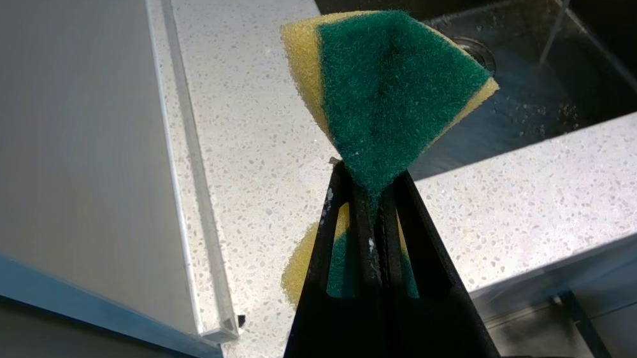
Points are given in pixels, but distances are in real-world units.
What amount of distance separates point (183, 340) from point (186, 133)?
168 millimetres

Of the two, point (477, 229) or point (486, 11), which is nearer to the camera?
point (477, 229)

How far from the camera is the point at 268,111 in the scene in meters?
0.39

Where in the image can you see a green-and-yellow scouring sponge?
[385,89]

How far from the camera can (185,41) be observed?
44.4cm

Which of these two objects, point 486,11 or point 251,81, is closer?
point 251,81

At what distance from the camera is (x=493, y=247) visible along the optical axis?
0.31m

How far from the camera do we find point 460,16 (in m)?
0.70

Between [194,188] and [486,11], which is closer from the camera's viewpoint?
[194,188]

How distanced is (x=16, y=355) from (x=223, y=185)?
212mm

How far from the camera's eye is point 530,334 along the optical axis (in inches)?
42.69

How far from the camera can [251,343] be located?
29.5 cm

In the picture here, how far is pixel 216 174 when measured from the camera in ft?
1.20

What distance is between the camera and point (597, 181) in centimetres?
32.8

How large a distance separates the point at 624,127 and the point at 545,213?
0.382 feet

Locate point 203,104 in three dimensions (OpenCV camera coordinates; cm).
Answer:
(-11.0, -7.2, 40.3)

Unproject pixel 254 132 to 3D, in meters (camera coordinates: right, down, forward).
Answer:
(-0.058, -0.043, 0.382)

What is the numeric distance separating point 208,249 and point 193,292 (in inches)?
1.37
